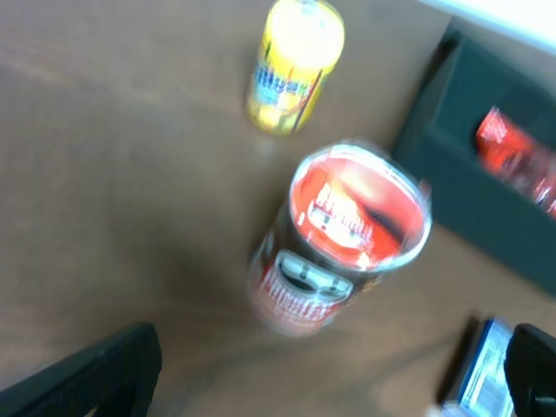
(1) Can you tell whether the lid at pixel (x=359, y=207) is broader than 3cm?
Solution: yep
